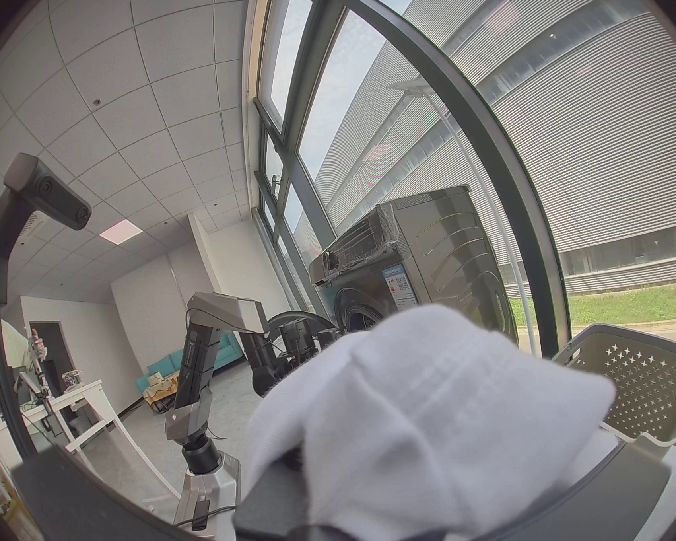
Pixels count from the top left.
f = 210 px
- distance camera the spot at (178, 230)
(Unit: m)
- about 3.50 m
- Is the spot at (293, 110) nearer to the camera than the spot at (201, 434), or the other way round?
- the spot at (201, 434)
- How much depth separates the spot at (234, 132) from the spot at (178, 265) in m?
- about 1.75 m
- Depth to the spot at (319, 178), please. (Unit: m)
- about 1.74 m
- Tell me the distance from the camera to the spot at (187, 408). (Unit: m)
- about 0.33 m
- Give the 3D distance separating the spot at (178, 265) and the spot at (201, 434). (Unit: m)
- about 4.92 m
